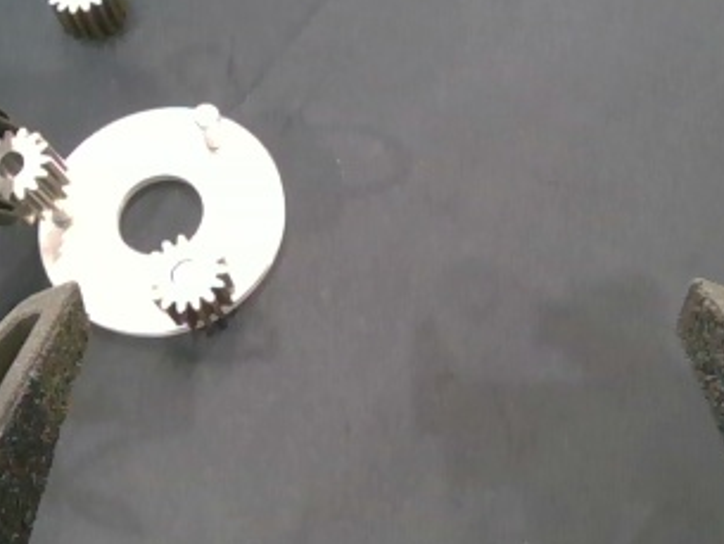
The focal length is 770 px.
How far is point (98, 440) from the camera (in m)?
0.39
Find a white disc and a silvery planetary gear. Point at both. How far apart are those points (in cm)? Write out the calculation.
White disc: at (145, 150), depth ≈ 43.6 cm
Silvery planetary gear: at (20, 169), depth ≈ 39.2 cm
Offset across the image ≈ 5.8 cm
Depth offset = 43.6 - 39.2 = 4.4 cm
Straight-line distance = sqrt(offset across the image^2 + depth offset^2) = sqrt(5.8^2 + 4.4^2) = 7.3 cm
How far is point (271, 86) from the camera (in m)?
0.45
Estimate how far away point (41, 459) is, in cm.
10.3
